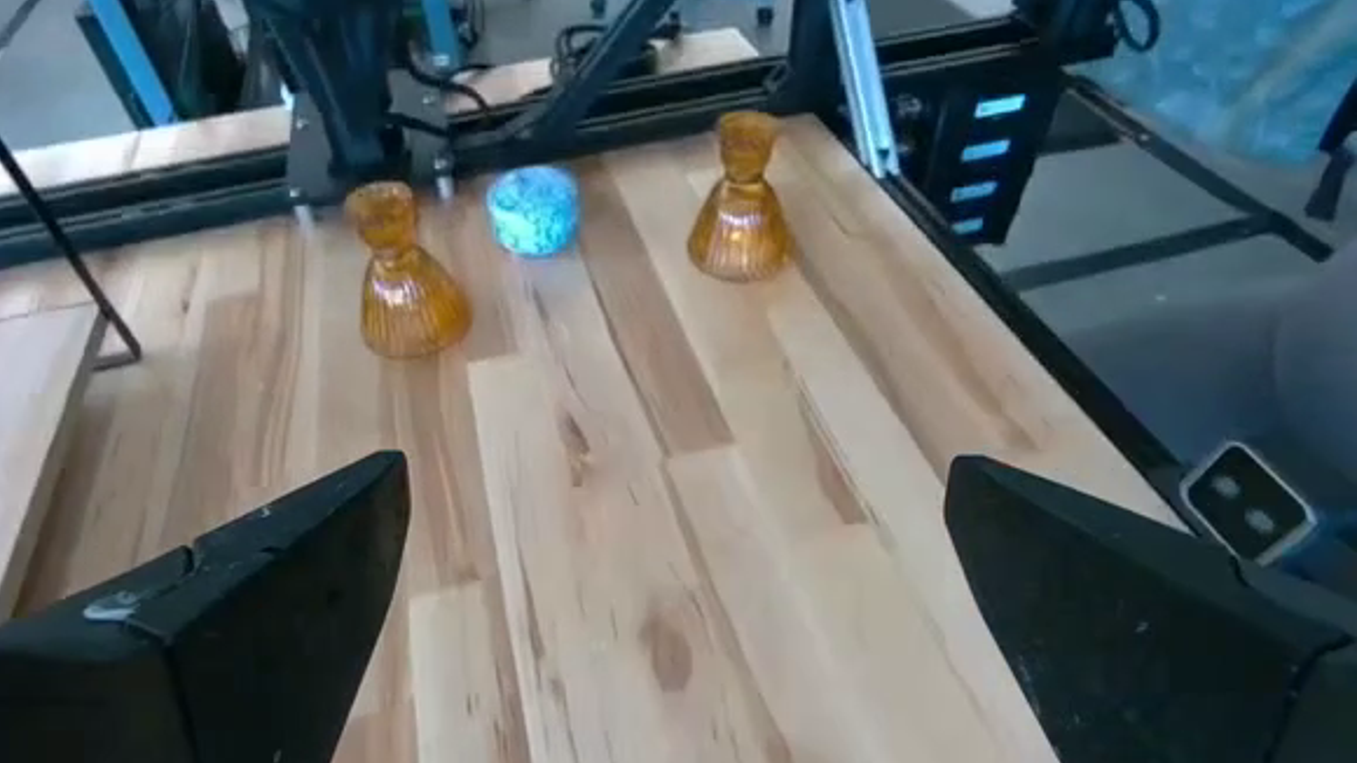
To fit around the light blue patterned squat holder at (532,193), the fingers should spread 6 centimetres.
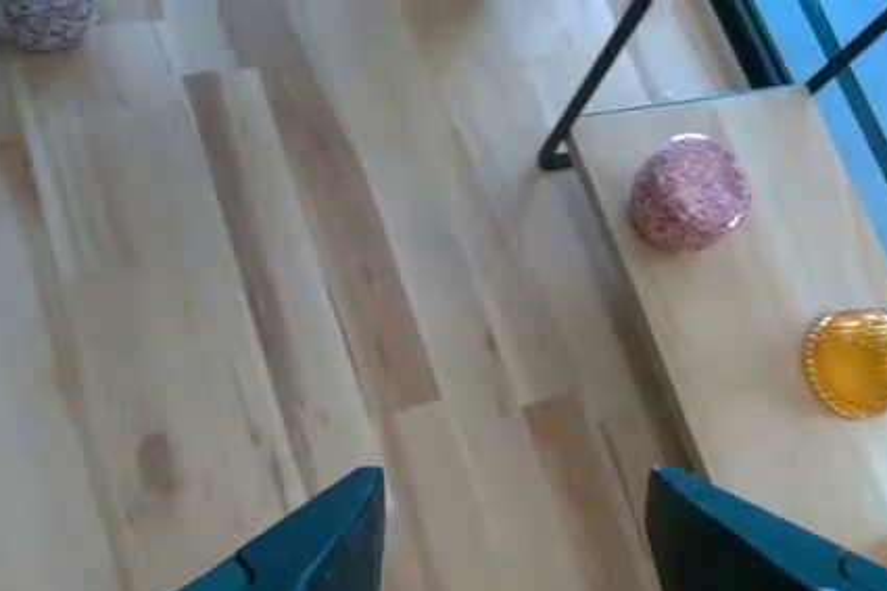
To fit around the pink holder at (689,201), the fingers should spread 7 centimetres.
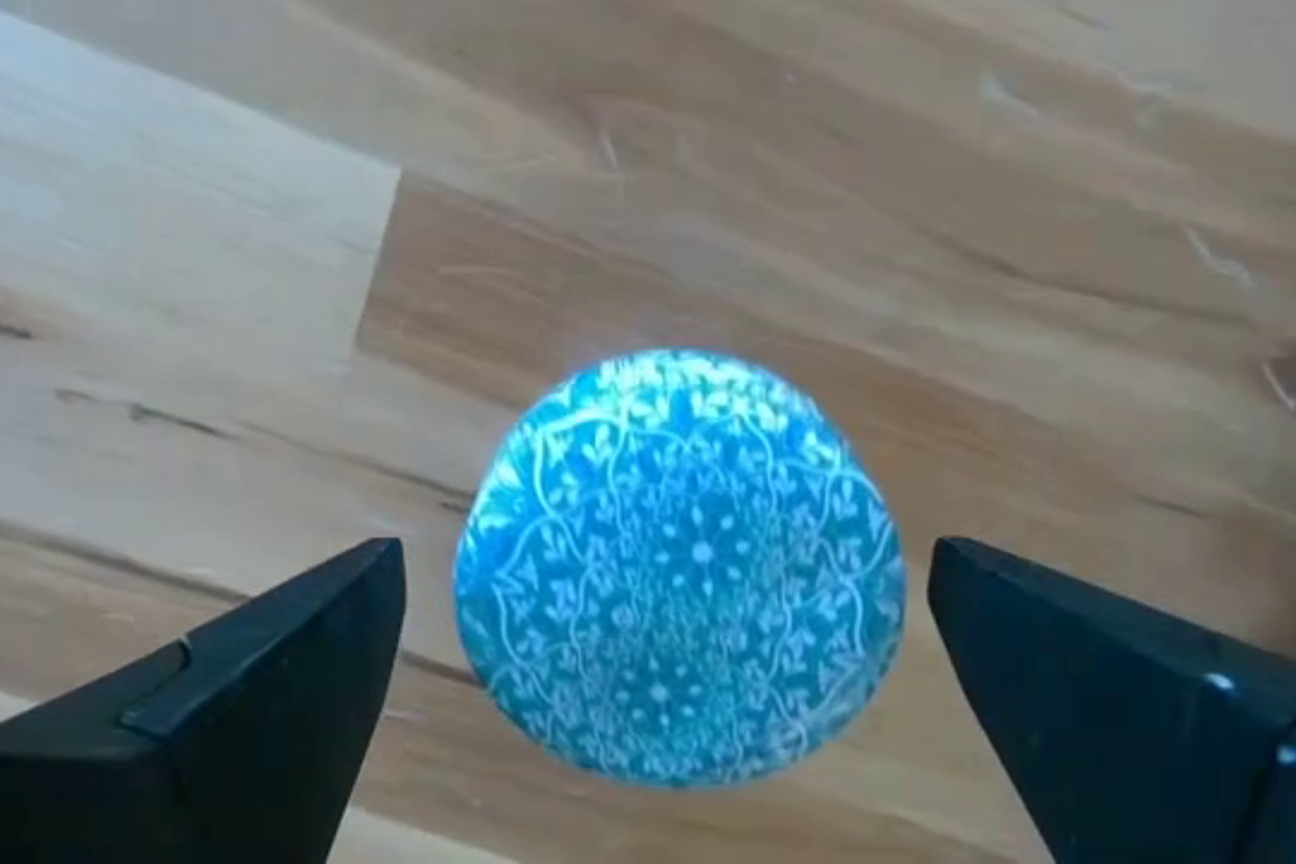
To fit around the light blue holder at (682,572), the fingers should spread 6 centimetres.
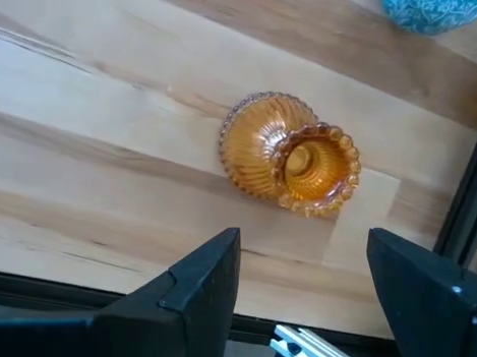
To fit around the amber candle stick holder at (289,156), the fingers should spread 6 centimetres.
